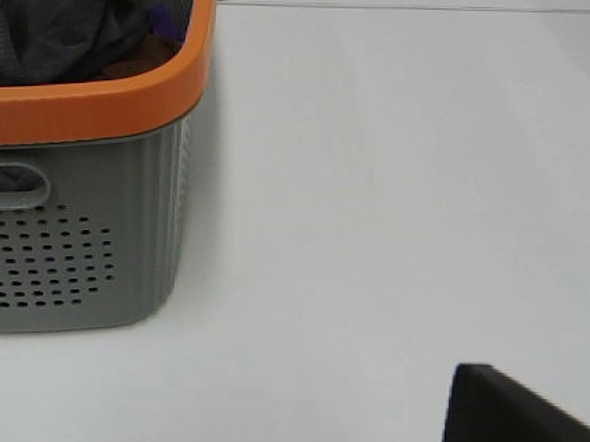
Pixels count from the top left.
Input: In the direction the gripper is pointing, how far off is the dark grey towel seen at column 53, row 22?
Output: 15.3 inches from the fingertips.
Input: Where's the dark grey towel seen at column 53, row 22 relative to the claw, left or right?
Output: Left.
